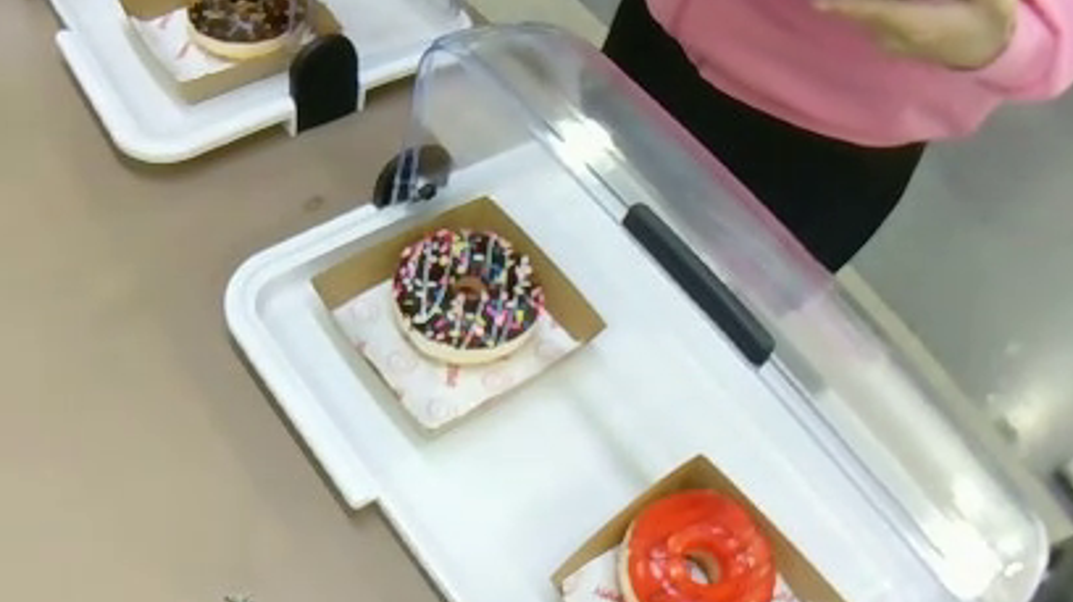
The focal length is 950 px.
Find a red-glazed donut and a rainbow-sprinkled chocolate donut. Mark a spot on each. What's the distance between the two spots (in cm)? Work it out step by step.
Red-glazed donut: pixel (698, 574), depth ≈ 52.5 cm
Rainbow-sprinkled chocolate donut: pixel (469, 298), depth ≈ 58.6 cm
Gap across the image ≈ 20.7 cm
Depth gap = 58.6 - 52.5 = 6.1 cm
Total distance = sqrt(gap across the image^2 + depth gap^2) = sqrt(20.7^2 + 6.1^2) = 21.6 cm
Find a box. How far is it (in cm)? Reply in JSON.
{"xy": [698, 471], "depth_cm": 55.6}
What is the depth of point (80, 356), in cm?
56.1
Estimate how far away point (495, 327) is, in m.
0.580
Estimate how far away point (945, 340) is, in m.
1.995
